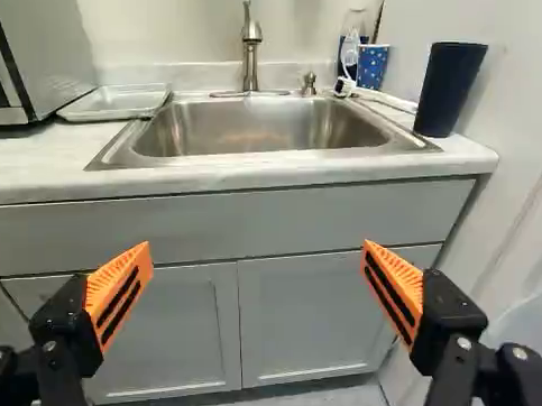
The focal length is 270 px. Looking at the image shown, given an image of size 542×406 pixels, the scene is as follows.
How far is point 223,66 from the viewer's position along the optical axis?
86.6 centimetres

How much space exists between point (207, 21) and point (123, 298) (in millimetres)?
920

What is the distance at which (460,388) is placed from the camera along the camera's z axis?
0.317ft

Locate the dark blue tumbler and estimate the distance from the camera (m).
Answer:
(448, 90), 0.502 m

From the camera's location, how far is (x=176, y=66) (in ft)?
2.76

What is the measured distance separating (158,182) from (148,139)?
0.22 metres

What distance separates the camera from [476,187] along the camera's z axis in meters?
0.55

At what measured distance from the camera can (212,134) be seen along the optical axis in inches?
33.16

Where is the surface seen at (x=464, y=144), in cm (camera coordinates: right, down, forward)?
(37.2, -11.5, 53.3)

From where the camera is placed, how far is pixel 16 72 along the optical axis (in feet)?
1.52

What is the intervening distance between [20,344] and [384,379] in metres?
1.05

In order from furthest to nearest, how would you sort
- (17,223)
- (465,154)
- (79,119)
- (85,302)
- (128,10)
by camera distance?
(128,10) > (79,119) > (465,154) > (17,223) > (85,302)

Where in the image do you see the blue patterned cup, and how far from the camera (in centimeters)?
(373, 66), 79.5 centimeters

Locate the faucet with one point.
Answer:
(253, 47)

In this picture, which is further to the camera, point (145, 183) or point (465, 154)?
point (465, 154)

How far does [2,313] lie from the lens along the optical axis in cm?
52.8

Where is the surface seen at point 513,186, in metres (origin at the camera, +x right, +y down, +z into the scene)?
(0.414, -0.029, 0.478)

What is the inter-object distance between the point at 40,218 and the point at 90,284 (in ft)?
1.33

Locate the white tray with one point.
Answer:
[113, 101]

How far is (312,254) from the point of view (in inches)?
22.45

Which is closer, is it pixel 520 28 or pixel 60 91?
pixel 520 28

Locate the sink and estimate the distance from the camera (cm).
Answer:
[259, 127], 85.8 cm
